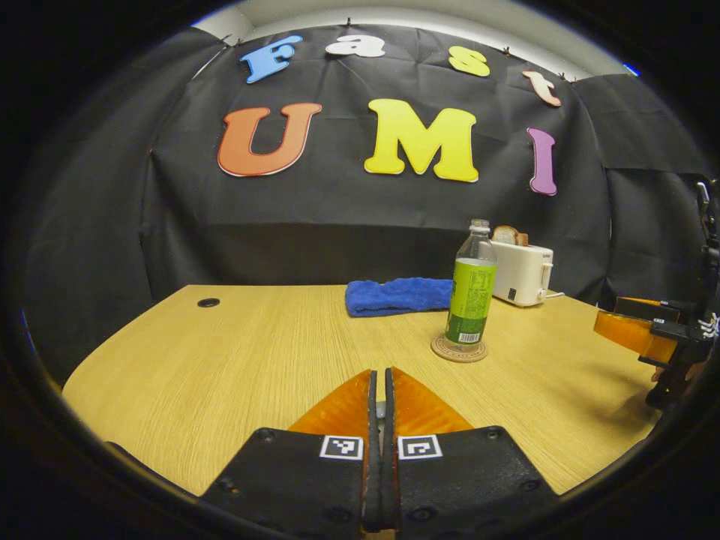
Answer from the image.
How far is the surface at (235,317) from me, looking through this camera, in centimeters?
about 40.3 cm
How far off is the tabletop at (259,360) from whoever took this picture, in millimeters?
about 275 mm
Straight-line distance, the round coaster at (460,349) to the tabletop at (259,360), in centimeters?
about 27.3 cm
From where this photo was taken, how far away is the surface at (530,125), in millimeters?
about 574 mm
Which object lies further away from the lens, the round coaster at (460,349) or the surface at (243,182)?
the surface at (243,182)
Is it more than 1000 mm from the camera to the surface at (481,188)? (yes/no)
no
